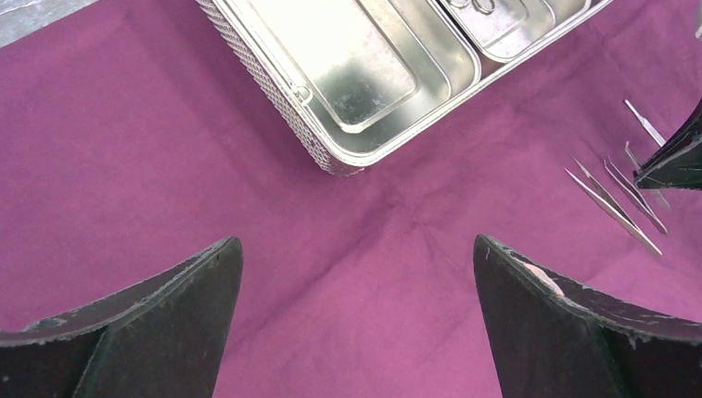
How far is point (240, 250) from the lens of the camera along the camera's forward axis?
149mm

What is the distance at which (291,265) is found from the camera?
32.5cm

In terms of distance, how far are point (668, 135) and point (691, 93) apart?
0.07 metres

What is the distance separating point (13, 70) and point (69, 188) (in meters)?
0.11

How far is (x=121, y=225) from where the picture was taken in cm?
30.7

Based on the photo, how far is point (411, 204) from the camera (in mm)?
357

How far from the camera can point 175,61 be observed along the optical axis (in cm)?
34.3

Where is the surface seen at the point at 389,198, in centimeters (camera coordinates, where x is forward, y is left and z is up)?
(35.4, -3.4, 0.1)

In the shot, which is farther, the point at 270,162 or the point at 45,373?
the point at 270,162

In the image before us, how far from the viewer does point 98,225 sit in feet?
1.00

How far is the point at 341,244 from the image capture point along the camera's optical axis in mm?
337

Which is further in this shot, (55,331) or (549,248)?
(549,248)

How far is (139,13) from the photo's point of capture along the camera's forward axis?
1.136 feet

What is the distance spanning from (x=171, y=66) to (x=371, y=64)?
0.17 m

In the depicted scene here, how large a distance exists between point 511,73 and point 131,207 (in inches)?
14.78

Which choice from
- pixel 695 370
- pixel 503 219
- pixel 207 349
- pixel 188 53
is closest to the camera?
pixel 695 370

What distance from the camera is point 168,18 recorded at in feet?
1.15

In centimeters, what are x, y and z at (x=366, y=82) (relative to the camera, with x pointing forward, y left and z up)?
(36.7, -1.5, 10.7)

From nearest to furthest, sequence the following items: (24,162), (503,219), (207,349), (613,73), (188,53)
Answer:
(207,349), (24,162), (188,53), (503,219), (613,73)

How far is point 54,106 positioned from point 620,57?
0.56m

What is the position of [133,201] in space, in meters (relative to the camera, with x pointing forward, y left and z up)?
(0.312, 0.168, -0.002)

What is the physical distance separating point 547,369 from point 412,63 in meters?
0.34

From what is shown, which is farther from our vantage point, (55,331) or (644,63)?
(644,63)
